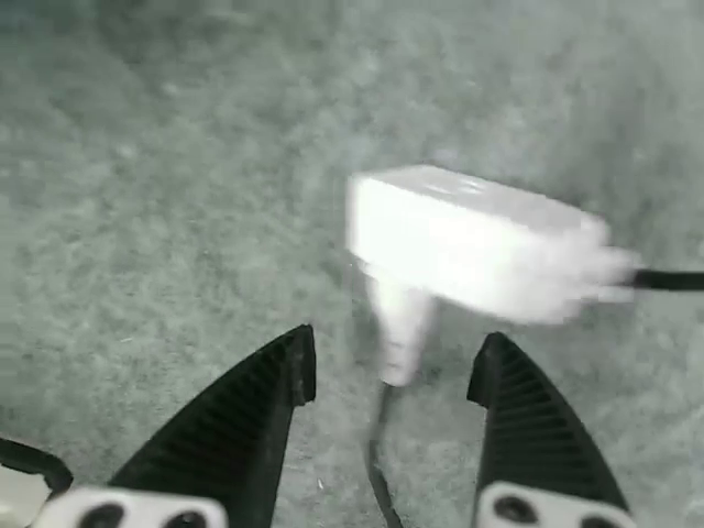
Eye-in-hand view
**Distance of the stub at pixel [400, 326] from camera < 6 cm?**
No.

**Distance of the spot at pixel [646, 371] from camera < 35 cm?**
Yes.

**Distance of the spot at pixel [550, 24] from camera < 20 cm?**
Yes.

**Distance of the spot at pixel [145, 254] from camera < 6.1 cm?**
No.

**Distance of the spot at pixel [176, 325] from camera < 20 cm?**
Yes.

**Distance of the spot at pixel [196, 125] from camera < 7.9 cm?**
No.

